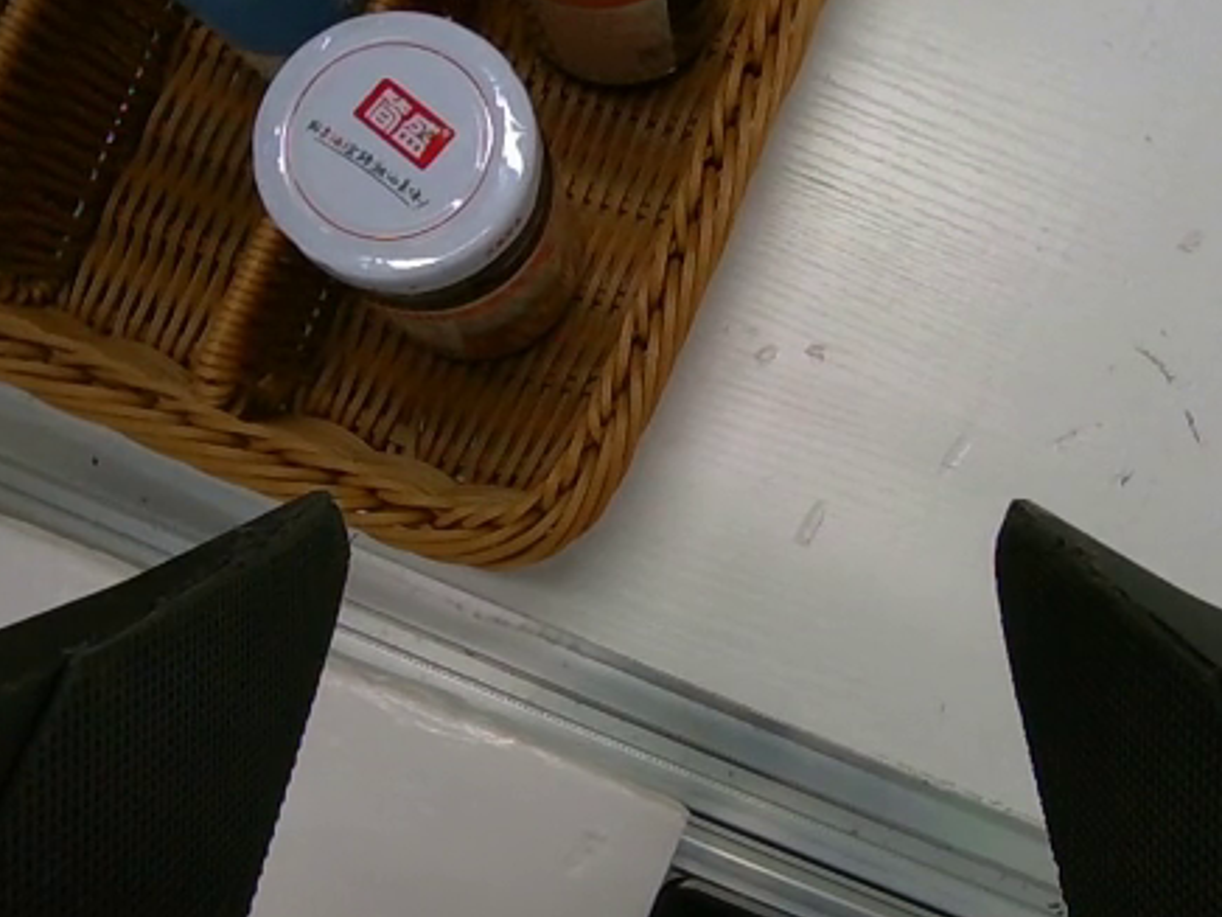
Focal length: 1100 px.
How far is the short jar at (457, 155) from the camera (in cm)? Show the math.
Actual size ≈ 5.6 cm
Opposite edges: (338, 275), (522, 91)
Size in the image = √((522 − 338)² + (275 − 91)²) = 260 px
Depth = focal length × actual size / size in the image = 1100 × 5.6 / 260 = 23.7 cm
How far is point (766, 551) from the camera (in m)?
0.329
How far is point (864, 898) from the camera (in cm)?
32.0
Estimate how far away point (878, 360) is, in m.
0.332
